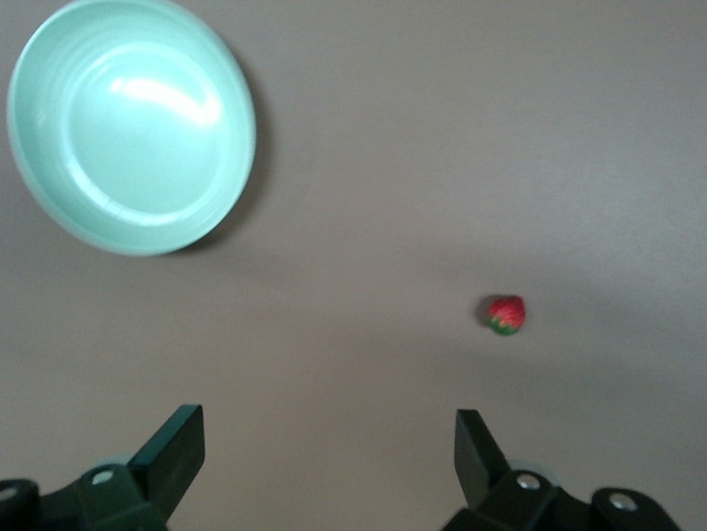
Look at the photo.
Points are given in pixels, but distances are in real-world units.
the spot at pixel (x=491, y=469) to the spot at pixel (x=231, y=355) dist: 13.1 in
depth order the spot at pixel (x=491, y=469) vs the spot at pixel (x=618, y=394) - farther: The spot at pixel (x=618, y=394)
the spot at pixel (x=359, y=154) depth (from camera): 14.3 in
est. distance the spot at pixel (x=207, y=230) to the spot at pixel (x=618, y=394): 15.9 in
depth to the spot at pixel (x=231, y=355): 16.0 in
